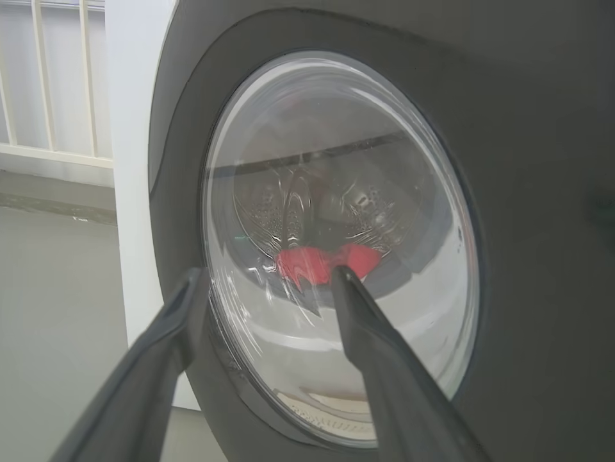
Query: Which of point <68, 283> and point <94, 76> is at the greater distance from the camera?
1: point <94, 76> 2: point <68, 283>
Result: 1
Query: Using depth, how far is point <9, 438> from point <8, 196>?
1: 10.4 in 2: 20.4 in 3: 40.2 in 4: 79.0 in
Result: 3
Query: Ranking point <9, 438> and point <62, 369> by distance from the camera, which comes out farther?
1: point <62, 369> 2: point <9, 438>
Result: 1
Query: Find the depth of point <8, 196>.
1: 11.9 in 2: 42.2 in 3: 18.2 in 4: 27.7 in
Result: 2
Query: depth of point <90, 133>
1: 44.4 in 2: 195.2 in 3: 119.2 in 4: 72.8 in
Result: 1
